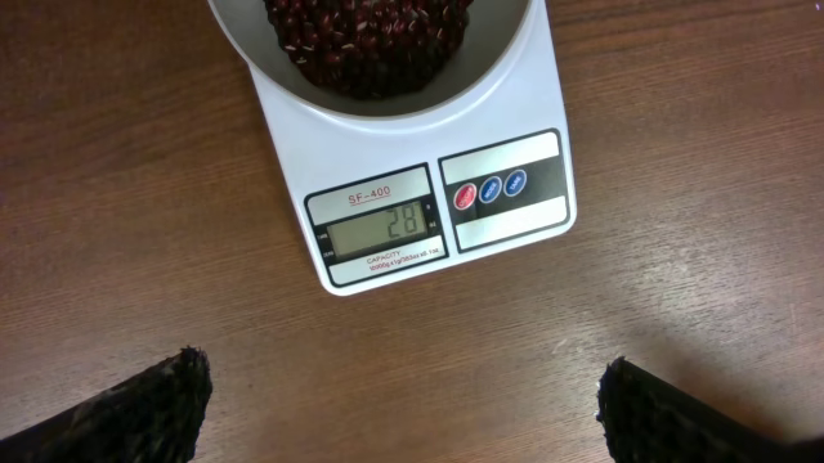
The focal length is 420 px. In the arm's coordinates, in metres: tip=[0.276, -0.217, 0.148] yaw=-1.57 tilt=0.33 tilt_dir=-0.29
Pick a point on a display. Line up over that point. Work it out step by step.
Display: at (395, 224)
Where the gripper would land: (386, 257)
Gap right in the image ≈ 0.005 m
Gap up in the image ≈ 0.019 m
Image right, in the arm's axes = (cos(yaw), sin(yaw)) = (cos(-1.57), sin(-1.57)) = (0.001, -1.000)
Image up, in the arm's axes = (-sin(yaw), cos(yaw)) = (1.000, 0.001)
Move = gap right × image right + gap up × image up = 0.005 × (0.001, -1.000) + 0.019 × (1.000, 0.001) = (0.019, -0.005) m
New position = tip + move = (0.276, -0.217) + (0.019, -0.005) = (0.295, -0.222) m
Distance to move = √(0.019² + (-0.005)²) = 0.01965 m
Already lined up (within 0.02 m)? 0.01965 < 0.02, so yes
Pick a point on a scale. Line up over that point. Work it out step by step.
Scale: at (428, 172)
Where the gripper would land: (386, 257)
Gap right in the image ≈ 0.022 m
Gap up in the image ≈ 0.047 m
Image right, in the arm's axes = (cos(yaw), sin(yaw)) = (cos(-1.57), sin(-1.57)) = (0.001, -1.000)
Image up, in the arm's axes = (-sin(yaw), cos(yaw)) = (1.000, 0.001)
Move = gap right × image right + gap up × image up = 0.022 × (0.001, -1.000) + 0.047 × (1.000, 0.001) = (0.047, -0.022) m
New position = tip + move = (0.276, -0.217) + (0.047, -0.022) = (0.323, -0.239) m
Distance to move = √(0.047² + (-0.022)²) = 0.052 m
Already lined up (within 0.02 m)? 0.052 ≥ 0.02, so no
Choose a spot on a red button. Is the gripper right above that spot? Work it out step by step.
Red button: at (468, 192)
Where the gripper would land: (386, 257)
Gap right in the image ≈ 0.044 m
Gap up in the image ≈ 0.037 m
Image right, in the arm's axes = (cos(yaw), sin(yaw)) = (cos(-1.57), sin(-1.57)) = (0.001, -1.000)
Image up, in the arm's axes = (-sin(yaw), cos(yaw)) = (1.000, 0.001)
Move = gap right × image right + gap up × image up = 0.044 × (0.001, -1.000) + 0.037 × (1.000, 0.001) = (0.037, -0.044) m
New position = tip + move = (0.276, -0.217) + (0.037, -0.044) = (0.313, -0.261) m
Distance to move = √(0.037² + (-0.044)²) = 0.057 m
Lined up (within 0.02 m)? 0.057 ≥ 0.02, so no
